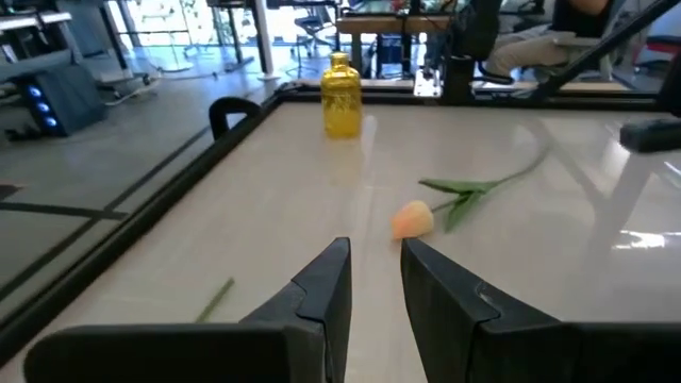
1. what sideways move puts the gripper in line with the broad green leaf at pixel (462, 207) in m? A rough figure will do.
0.12 right
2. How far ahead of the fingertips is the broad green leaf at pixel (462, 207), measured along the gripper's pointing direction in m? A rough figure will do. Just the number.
0.26
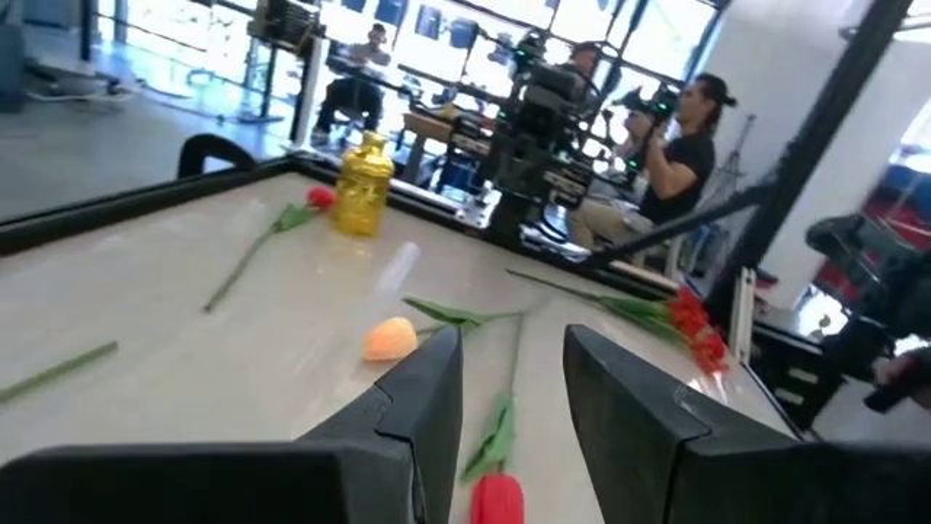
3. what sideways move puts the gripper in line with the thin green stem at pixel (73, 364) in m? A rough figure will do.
0.25 left
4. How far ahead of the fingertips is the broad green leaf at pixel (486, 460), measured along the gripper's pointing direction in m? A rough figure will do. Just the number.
0.16
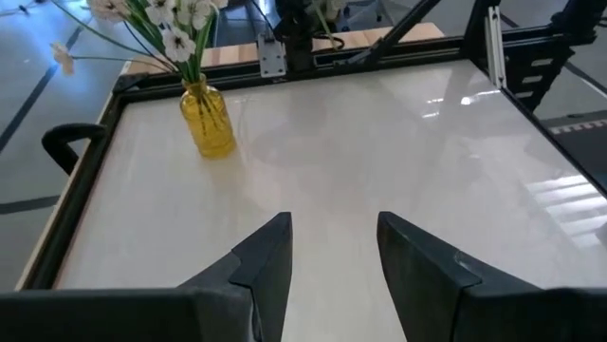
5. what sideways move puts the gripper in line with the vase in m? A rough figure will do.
0.16 left
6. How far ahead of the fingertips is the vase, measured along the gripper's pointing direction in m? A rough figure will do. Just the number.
0.34
